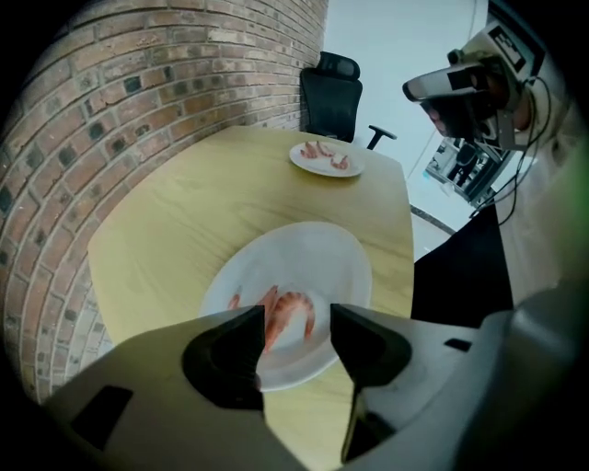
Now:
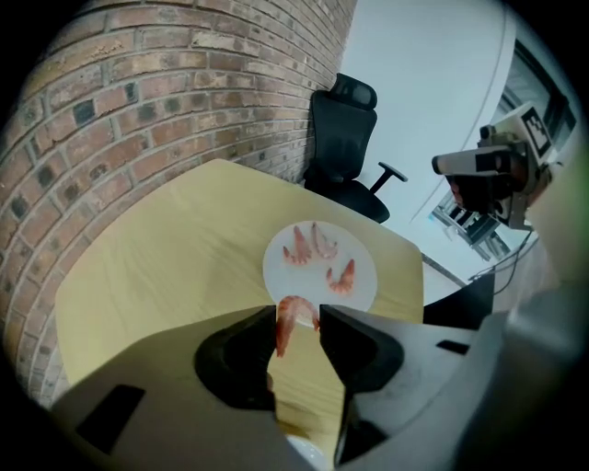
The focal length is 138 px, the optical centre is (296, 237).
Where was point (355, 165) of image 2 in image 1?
[348, 129]
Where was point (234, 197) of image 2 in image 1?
[258, 139]
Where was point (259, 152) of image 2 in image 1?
[263, 122]
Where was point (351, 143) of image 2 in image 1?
[341, 112]
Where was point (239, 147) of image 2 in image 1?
[247, 118]
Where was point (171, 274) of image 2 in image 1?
[225, 173]
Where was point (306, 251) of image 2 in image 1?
[315, 153]
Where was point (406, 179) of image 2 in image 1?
[395, 137]
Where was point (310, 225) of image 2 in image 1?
[315, 143]
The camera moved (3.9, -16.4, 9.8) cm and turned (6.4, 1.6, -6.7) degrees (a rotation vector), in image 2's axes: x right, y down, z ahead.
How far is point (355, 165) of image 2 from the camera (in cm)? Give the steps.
In image 1: (348, 129)
Lens distortion: too large to triangulate
Depth ≈ 97.7 cm
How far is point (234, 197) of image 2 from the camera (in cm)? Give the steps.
In image 1: (258, 139)
Lens distortion: too large to triangulate
Depth ≈ 25.9 cm
